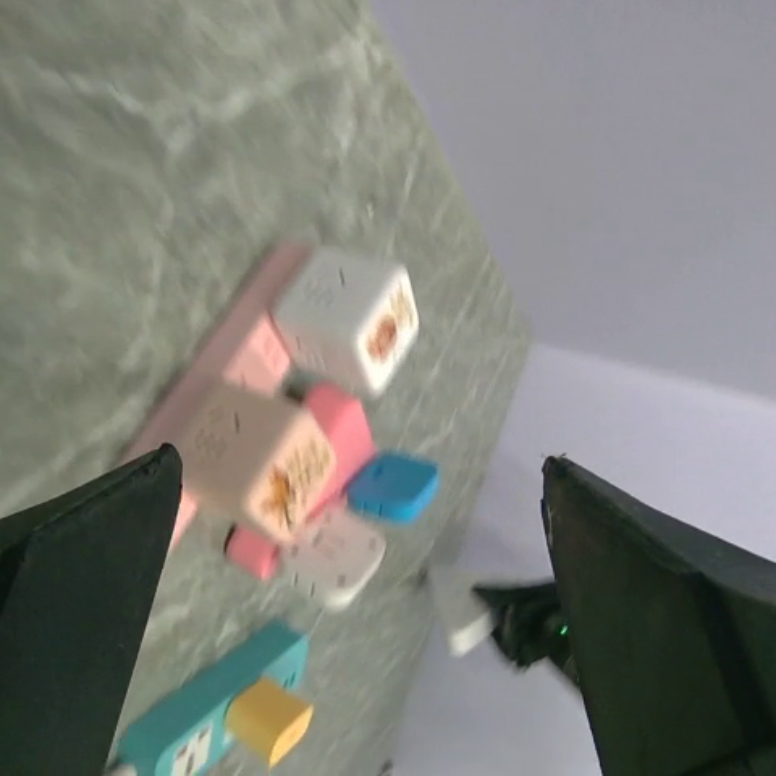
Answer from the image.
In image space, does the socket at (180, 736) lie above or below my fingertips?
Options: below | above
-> below
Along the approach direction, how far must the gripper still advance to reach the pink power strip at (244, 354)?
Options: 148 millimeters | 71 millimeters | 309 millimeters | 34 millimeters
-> 148 millimeters
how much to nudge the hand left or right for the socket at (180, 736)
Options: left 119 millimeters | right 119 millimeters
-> left 119 millimeters
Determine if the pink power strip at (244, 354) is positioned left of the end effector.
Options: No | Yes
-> Yes
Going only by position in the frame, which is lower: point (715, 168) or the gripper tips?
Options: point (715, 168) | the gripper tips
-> the gripper tips
